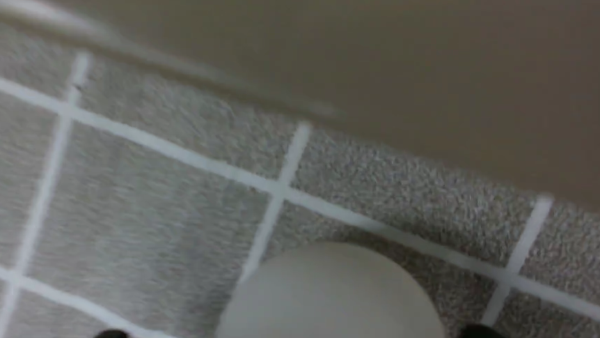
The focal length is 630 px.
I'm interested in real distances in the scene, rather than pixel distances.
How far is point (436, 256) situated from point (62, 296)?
0.289ft

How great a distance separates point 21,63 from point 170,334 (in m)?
0.072

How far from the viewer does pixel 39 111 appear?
145 millimetres

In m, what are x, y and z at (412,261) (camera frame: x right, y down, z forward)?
(0.025, 0.020, 0.139)

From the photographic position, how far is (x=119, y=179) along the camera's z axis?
0.474ft

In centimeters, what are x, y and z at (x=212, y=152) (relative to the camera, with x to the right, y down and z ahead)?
(-2.0, -0.4, 14.2)

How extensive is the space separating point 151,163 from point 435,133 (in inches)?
2.50

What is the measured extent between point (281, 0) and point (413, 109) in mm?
36

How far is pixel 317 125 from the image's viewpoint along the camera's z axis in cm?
13.9

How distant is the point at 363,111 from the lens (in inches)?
5.43

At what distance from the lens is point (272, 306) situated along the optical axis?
105 mm

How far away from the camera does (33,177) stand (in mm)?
147

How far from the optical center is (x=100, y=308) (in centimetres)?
14.8

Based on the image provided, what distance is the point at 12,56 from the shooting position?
0.476 ft

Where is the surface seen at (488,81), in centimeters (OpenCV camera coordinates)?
(3.9, -1.8, 13.5)

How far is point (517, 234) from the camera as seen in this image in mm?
137

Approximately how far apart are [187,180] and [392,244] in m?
0.048
